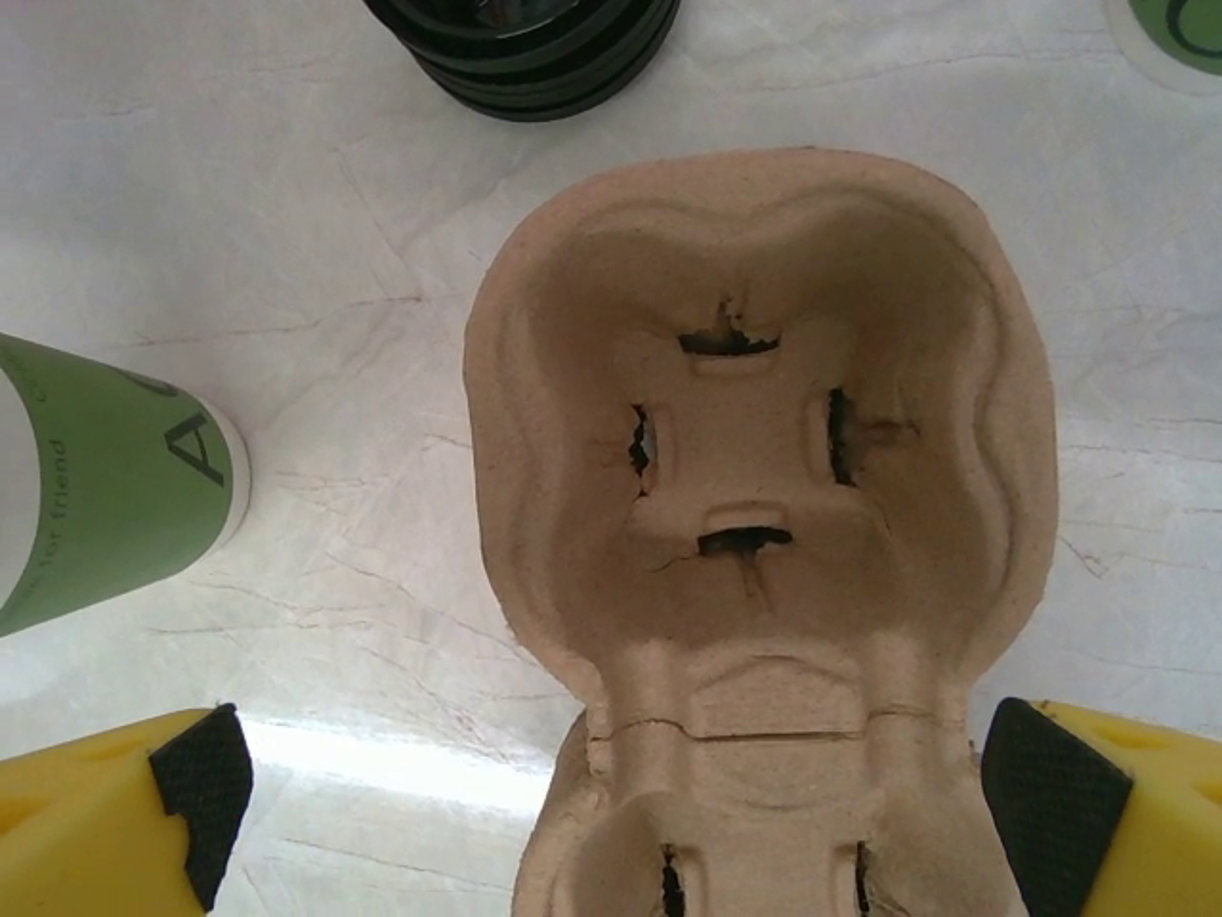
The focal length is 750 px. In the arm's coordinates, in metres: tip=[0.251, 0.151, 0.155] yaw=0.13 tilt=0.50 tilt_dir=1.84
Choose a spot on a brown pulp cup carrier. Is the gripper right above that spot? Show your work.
Brown pulp cup carrier: pixel (764, 478)
Spot straight below the gripper: (634, 653)
Error right in the image ≈ 0.030 m
Error up in the image ≈ 0.033 m
Image right, in the arm's axes = (cos(yaw), sin(yaw)) = (cos(0.13), sin(0.13)) = (0.992, 0.130)
Image up, in the arm's axes = (-sin(yaw), cos(yaw)) = (-0.130, 0.992)
Move = error right * image right + error up * image up = 0.030 * (0.992, 0.130) + 0.033 * (-0.130, 0.992) = (0.025, 0.037) m
New position = tip + move = (0.251, 0.151) + (0.025, 0.037) = (0.276, 0.188) m
Length of the move = sqrt(0.025^2 + 0.037^2) = 0.045 m
Lined up (within 0.02 m)? 0.045 >= 0.02, so no
